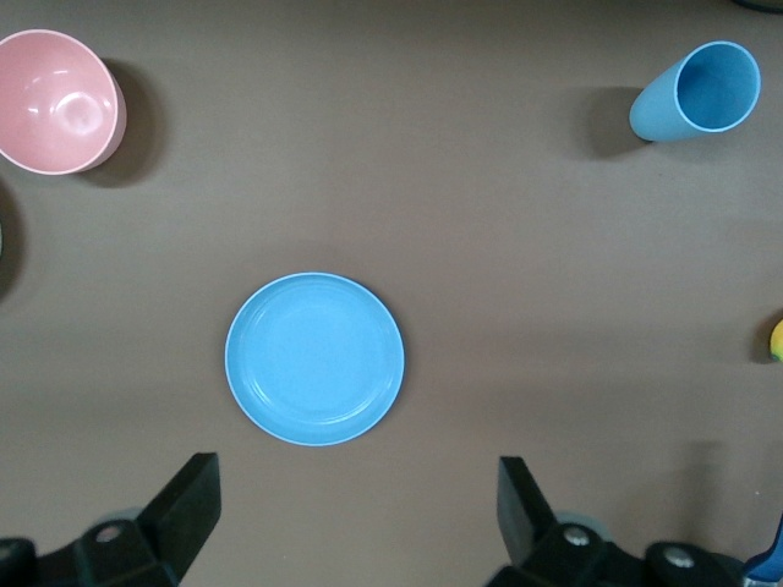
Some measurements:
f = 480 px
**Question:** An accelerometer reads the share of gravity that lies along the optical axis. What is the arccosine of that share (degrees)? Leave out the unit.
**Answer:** 7

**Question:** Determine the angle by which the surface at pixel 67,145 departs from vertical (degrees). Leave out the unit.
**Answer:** 77

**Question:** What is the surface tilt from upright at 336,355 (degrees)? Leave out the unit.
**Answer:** 89

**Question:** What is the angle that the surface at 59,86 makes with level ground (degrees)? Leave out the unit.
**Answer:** 21

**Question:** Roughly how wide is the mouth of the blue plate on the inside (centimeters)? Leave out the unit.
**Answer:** 19

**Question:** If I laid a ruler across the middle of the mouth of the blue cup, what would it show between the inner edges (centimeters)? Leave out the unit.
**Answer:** 8

